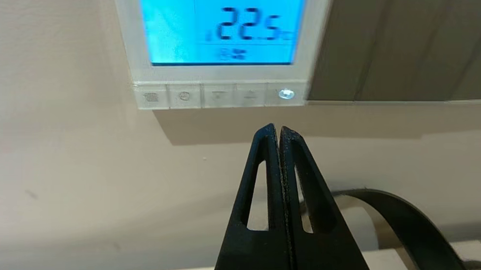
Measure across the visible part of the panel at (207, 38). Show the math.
Actual size ≈ 8.7 cm
Edges: (123, 38), (322, 38)
Size in pixels = 322 - 123 = 199 px
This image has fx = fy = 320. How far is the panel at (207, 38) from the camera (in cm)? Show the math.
Distance from the camera = focal length * actual size / size in pixels = 320 * 8.7 / 199 = 14.0 cm
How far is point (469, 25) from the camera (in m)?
0.150
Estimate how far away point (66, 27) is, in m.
0.142
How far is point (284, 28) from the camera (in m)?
0.139
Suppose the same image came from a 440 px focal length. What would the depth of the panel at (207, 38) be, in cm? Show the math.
Distance from the camera = focal length * actual size / size in pixels = 440 * 8.7 / 199 = 19.2 cm
